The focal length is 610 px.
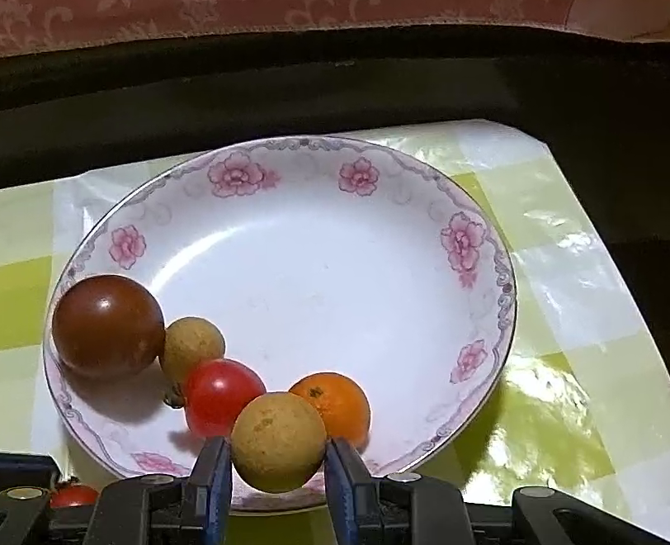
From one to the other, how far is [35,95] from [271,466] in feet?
0.931

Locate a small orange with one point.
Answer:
[336,404]

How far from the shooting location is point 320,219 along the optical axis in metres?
0.284

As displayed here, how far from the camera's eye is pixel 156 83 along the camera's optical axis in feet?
1.018

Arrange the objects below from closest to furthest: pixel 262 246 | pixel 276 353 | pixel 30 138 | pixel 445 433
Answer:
pixel 445 433 < pixel 276 353 < pixel 262 246 < pixel 30 138

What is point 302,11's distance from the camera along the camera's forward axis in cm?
30.0

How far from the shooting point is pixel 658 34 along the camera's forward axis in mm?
304

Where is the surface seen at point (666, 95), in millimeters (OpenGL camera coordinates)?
(207, 111, -329)

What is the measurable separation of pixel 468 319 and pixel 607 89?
0.642 feet

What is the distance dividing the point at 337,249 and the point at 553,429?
122mm

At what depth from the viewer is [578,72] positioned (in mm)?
320

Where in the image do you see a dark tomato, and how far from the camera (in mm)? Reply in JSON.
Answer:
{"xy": [106, 324], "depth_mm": 202}

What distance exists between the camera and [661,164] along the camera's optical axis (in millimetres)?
364

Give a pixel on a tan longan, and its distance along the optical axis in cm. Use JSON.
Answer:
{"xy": [192, 346], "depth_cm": 22.0}

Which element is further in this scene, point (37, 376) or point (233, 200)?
point (233, 200)

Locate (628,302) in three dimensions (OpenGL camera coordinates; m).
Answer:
(0.130, -0.012, -0.249)

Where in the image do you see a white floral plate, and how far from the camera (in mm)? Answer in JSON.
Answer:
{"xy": [322, 248], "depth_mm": 274}

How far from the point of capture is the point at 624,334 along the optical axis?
9.37 inches

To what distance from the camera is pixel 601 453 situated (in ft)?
0.673

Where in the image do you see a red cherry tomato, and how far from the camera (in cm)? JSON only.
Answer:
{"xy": [221, 393], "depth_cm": 19.9}

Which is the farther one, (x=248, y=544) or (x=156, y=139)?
(x=156, y=139)

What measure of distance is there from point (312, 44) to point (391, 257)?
13.1 cm
